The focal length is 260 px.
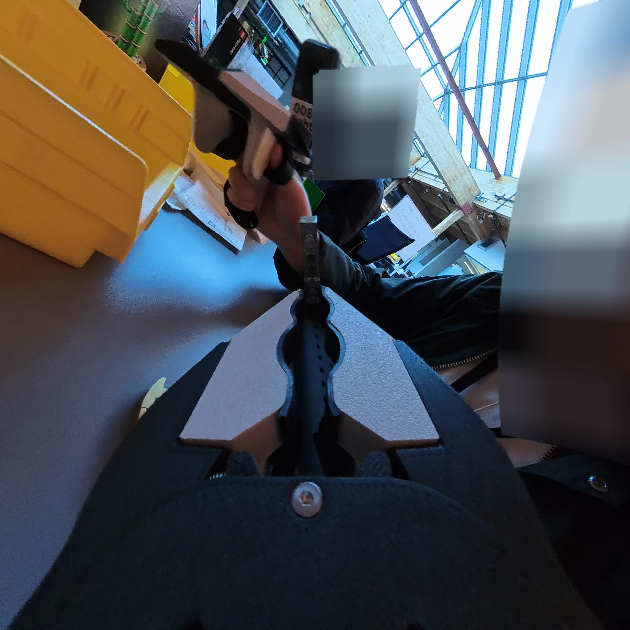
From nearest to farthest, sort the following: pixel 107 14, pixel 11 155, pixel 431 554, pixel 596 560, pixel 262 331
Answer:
pixel 431 554, pixel 262 331, pixel 11 155, pixel 596 560, pixel 107 14

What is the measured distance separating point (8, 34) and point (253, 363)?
388 mm

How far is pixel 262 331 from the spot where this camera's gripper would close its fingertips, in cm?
6.0

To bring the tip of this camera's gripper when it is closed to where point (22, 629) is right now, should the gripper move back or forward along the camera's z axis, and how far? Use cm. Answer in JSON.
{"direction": "back", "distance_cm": 11.3}

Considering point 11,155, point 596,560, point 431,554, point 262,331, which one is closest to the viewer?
point 431,554

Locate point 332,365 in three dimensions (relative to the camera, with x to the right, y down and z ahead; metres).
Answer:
(0.023, 0.066, 0.345)

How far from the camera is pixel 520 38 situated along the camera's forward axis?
4.418 m

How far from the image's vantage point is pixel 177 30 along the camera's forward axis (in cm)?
36.5

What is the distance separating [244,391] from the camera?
77 mm

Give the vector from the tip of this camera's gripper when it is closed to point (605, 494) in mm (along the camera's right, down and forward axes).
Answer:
(229, 156, 55)

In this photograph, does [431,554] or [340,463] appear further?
[340,463]

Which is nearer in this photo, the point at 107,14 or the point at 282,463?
the point at 282,463

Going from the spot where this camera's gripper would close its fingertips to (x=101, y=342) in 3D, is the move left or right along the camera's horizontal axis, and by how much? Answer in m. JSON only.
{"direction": "left", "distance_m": 0.138}

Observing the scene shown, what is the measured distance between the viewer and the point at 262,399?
7.4 centimetres

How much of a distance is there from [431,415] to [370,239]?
1.480 meters

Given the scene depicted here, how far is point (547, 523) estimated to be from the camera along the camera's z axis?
217mm

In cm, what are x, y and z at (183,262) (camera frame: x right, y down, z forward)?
(-14.4, -5.7, 28.9)

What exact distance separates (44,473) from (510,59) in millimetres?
7459

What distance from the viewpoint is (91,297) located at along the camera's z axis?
18.5cm

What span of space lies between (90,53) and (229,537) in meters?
0.403

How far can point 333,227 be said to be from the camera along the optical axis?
3.692ft

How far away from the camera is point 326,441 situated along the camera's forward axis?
0.227 meters

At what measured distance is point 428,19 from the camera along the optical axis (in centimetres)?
496.4

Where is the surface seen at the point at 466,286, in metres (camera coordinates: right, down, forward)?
(0.237, -0.044, 0.414)

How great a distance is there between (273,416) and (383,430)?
0.028 metres

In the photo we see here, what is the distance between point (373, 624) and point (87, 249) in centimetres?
23.4

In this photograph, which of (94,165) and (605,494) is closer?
(94,165)
